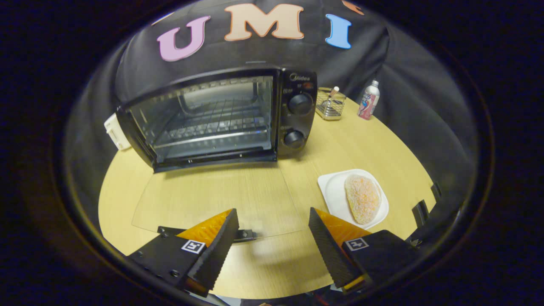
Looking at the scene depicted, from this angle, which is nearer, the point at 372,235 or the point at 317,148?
the point at 372,235

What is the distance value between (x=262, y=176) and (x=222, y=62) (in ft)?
1.957

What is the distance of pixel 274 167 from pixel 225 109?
23.5 centimetres

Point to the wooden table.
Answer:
[272, 264]

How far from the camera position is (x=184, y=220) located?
0.583 ft

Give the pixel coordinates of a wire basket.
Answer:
[331,106]

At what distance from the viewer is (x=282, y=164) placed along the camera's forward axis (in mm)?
274

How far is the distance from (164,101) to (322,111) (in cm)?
44.9

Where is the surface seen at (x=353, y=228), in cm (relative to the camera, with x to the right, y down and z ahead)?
(6.3, 6.5, 8.6)

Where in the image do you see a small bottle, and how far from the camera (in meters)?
[368, 100], 0.386 meters

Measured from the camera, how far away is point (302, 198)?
222mm

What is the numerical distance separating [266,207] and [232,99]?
0.334 m

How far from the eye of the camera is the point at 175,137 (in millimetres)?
253

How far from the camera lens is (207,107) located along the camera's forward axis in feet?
1.106

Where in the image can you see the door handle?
(238, 233)

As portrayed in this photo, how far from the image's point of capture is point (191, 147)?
232mm

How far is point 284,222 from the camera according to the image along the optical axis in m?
0.191

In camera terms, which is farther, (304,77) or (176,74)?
(176,74)

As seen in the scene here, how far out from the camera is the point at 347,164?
0.900ft

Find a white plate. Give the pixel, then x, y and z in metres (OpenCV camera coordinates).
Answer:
(333, 189), at (0.103, 0.062, 0.225)

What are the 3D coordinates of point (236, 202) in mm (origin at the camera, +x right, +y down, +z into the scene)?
(-64, 83, 213)

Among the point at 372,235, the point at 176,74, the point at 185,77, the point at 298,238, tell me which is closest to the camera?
the point at 372,235
